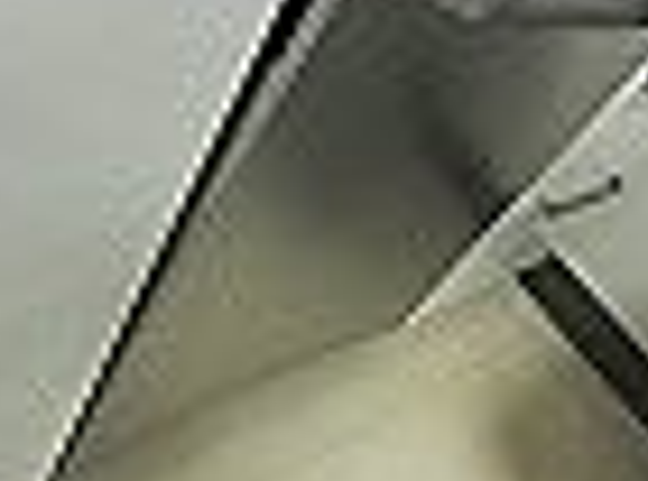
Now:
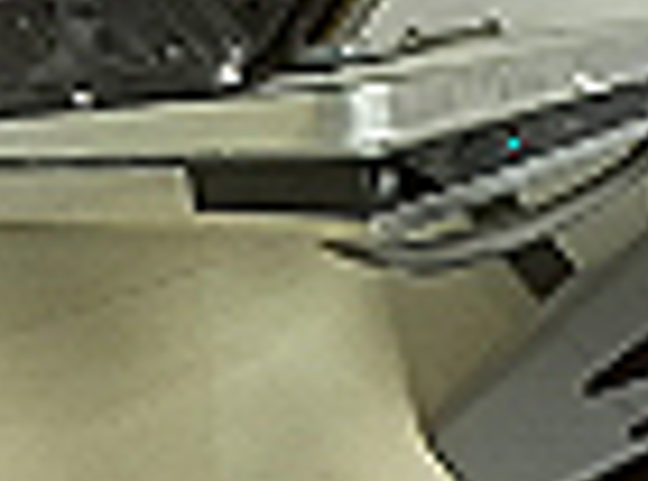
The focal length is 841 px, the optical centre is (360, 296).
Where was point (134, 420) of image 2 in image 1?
out of view
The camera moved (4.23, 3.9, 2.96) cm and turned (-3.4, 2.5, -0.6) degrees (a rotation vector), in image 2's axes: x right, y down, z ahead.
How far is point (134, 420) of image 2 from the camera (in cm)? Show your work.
Same point in image 1: out of view, so can't triangulate
Estimated depth ~ 108.8 cm
